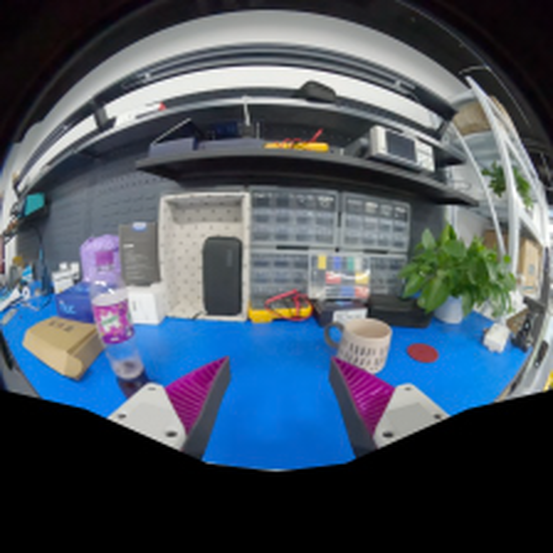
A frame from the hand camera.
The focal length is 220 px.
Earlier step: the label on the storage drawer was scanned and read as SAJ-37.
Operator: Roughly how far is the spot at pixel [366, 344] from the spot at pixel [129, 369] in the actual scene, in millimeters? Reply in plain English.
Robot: Best guess: 376 mm.
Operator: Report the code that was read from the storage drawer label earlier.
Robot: SAJ-37
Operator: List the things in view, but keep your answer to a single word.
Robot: Workbench
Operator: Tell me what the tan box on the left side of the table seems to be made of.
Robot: Cardboard
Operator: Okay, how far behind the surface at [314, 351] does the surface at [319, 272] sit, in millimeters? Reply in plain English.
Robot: Estimated 170 mm.
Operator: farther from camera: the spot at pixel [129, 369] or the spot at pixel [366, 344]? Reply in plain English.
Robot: Farther: the spot at pixel [366, 344]
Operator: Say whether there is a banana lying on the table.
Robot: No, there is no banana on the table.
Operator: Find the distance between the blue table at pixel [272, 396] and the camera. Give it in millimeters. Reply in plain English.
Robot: Around 311 mm.
